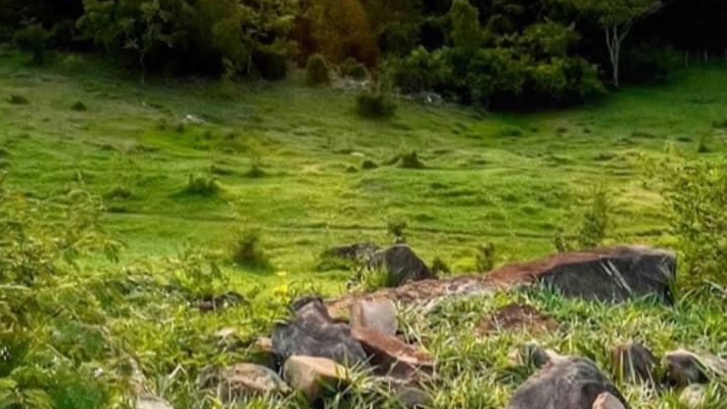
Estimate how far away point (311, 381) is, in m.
5.52
